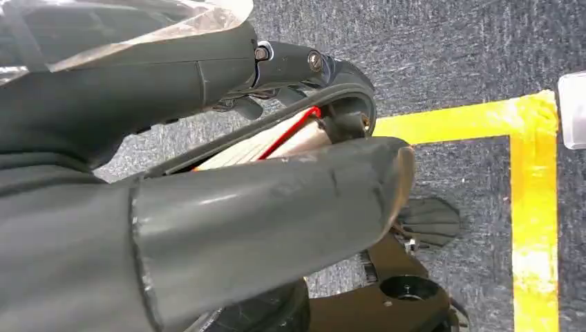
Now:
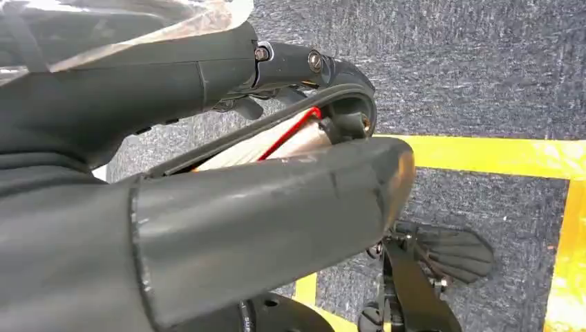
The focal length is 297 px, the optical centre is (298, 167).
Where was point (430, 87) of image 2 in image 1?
[378, 73]
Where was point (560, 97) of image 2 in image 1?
[488, 64]
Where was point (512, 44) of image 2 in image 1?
[440, 23]
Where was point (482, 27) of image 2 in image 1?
[413, 12]
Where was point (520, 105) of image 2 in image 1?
[457, 76]
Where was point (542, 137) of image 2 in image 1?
[481, 101]
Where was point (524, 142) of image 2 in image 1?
[467, 108]
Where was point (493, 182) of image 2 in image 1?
[448, 149]
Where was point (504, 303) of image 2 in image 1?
[476, 257]
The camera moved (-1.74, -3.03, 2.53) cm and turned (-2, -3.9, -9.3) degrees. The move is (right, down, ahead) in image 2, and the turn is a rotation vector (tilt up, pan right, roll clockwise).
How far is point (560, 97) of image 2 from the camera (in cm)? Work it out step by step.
Match in image 1: (488, 64)
Lens distortion: small
Corrected for the turn = (488, 64) rotated by (2, 3.9, 9.3) degrees = (536, 83)
Disparity in x = 536 - 560 = -24 px
Pixels from centre = 536 - 298 = 238 px
Depth = (focal length · move right - pixels from centre · move ahead) / disparity = (297 · (-1.74) - 238 · 2.53) / (-24) = (-516.78 - 602.14) / (-24) = -1118.92 / (-24) = 46.6 cm
